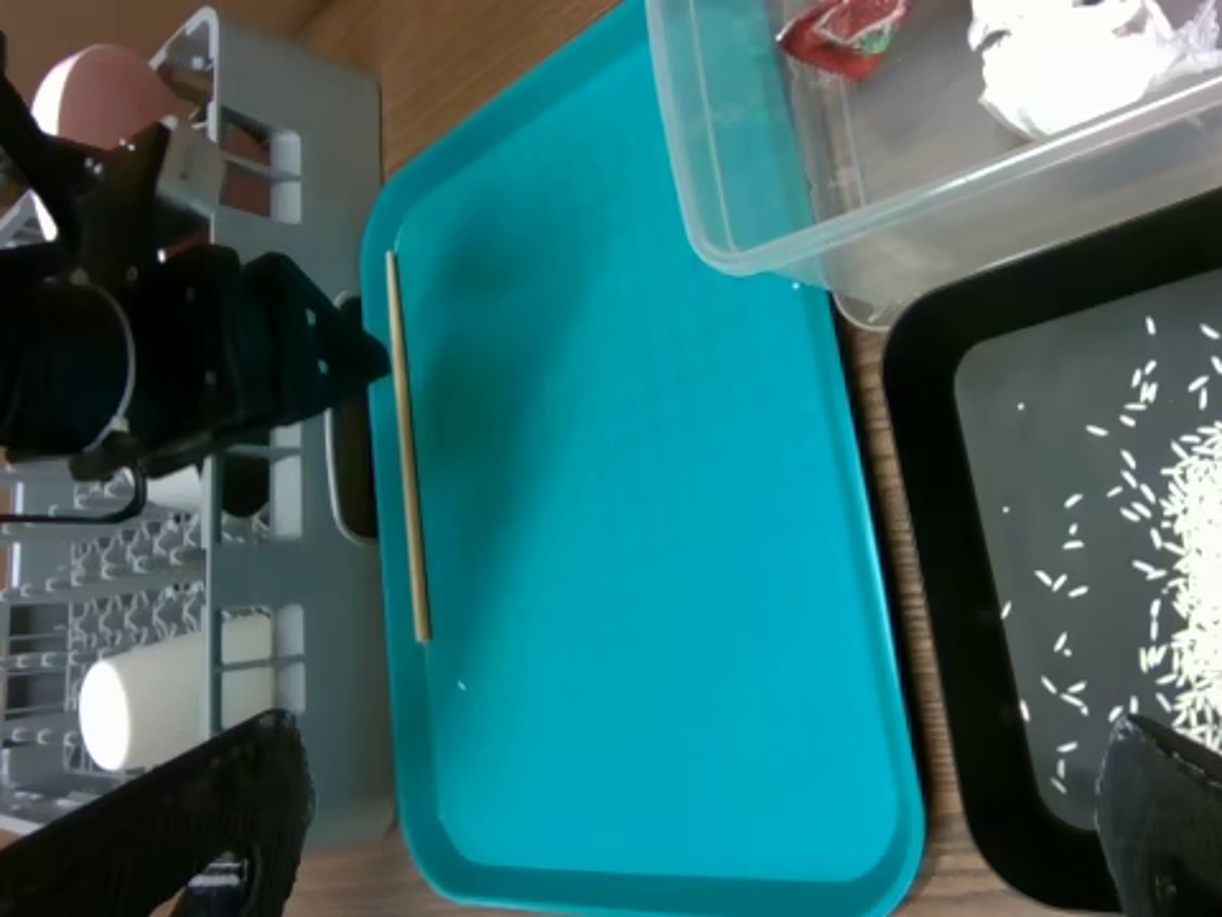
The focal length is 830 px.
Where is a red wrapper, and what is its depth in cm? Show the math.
Pixel: (846, 52)
Opposite edges: (780, 40), (889, 40)
Size in pixels = 889 - 780 = 109 px
Actual size ≈ 4.1 cm
Depth = focal length · actual size / size in pixels = 830 · 4.1 / 109 = 31.2 cm
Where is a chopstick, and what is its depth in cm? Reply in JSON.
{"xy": [393, 281], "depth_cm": 50.6}
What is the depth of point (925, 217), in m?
0.211
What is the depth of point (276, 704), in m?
0.448
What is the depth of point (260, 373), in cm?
30.2
